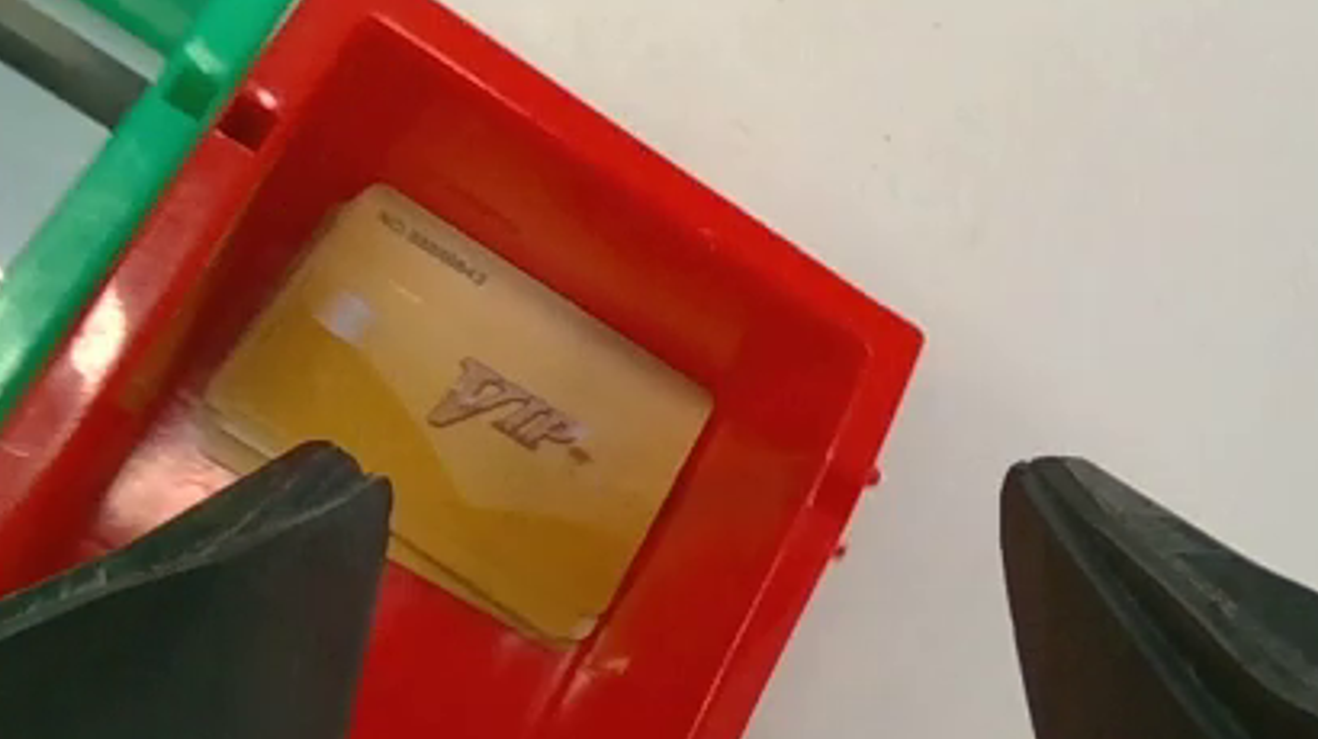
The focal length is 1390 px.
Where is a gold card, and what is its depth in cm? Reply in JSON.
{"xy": [416, 358], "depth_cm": 27.7}
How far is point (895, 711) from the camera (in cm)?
31.3
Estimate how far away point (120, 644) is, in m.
0.09
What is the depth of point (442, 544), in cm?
27.3
